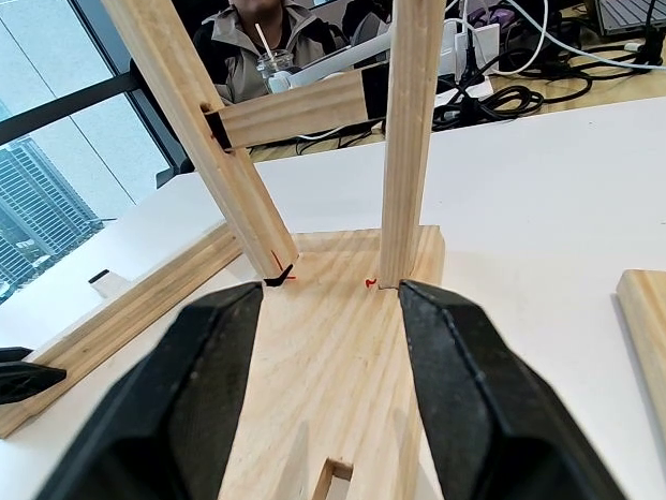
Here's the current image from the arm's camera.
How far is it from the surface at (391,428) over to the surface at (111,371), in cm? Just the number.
24.1
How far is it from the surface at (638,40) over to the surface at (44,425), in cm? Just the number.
88.1
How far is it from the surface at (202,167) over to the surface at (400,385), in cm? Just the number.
17.9
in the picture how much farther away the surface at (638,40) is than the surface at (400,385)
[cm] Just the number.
36.7
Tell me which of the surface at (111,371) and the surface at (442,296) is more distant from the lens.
surface at (111,371)
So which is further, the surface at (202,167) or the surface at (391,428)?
surface at (202,167)
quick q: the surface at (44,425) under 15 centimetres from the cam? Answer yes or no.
no
